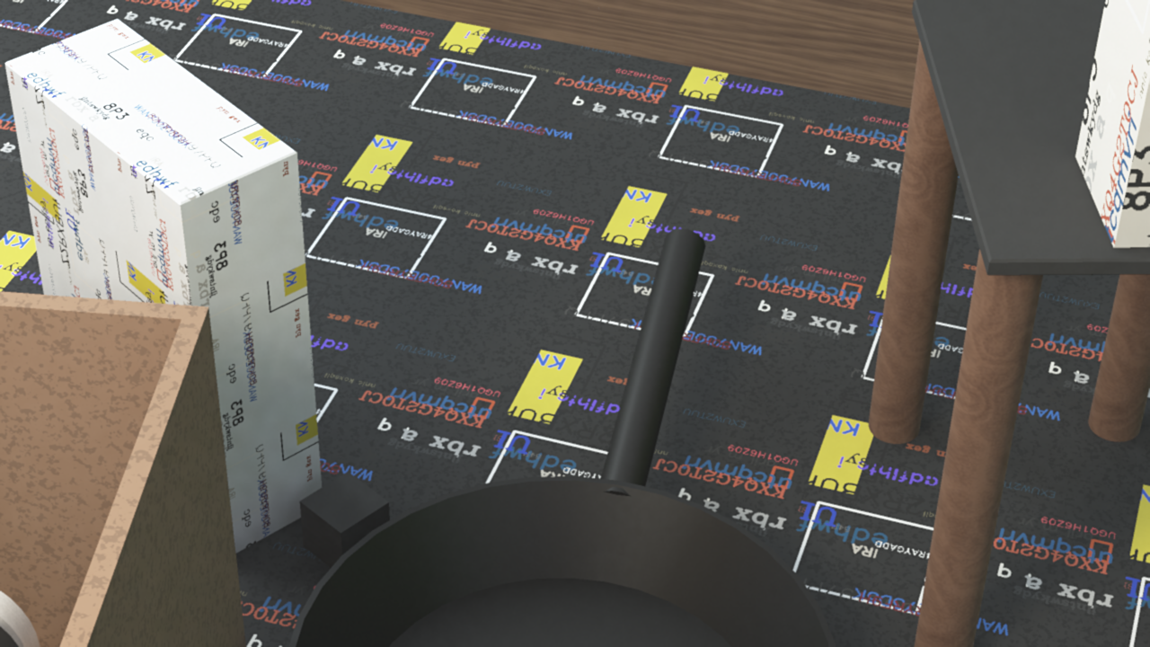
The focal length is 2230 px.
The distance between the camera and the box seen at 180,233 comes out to 37.5 in.
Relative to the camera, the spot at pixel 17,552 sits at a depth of 37.8 in.
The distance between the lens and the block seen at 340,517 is 41.6 in.
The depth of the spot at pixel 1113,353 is 44.2 in.
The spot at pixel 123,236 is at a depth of 39.4 in.
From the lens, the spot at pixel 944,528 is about 38.4 in away.
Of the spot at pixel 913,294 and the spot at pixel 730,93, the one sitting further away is the spot at pixel 730,93.
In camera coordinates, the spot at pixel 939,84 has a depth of 38.0 in.
